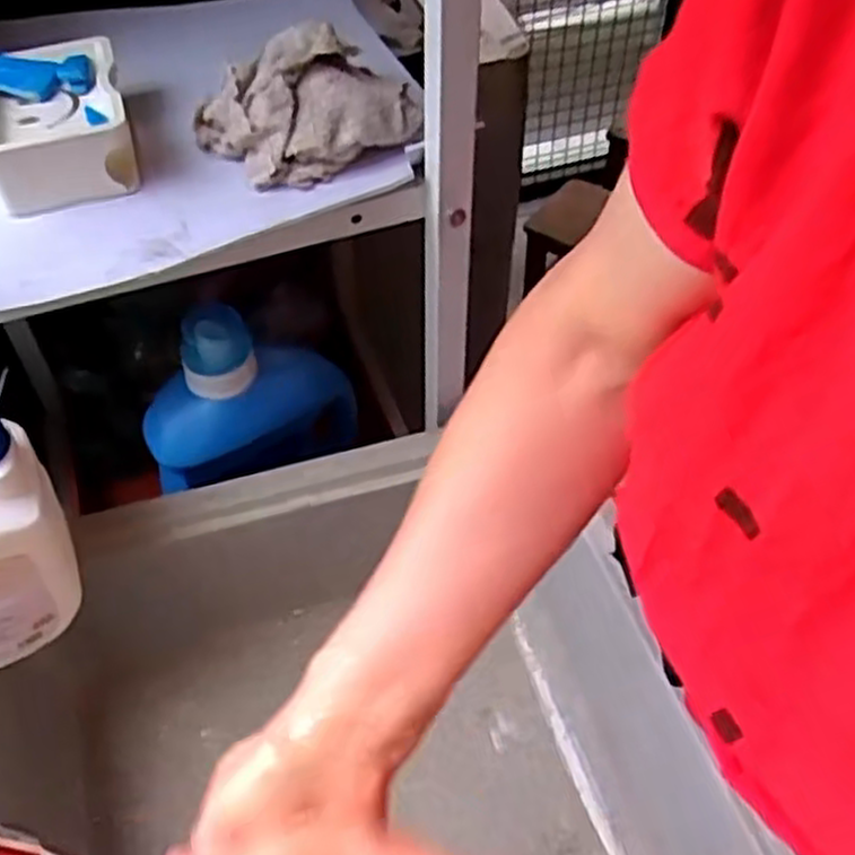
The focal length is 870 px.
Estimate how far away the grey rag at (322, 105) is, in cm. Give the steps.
Edges: (208, 153), (386, 77)
True size ≈ 13.5 cm
Size in the image = √((386 - 208)² + (153 - 77)²) = 194 px
Distance from the camera = focal length · true size / size in the image = 870 · 13.5 / 194 = 60.5 cm
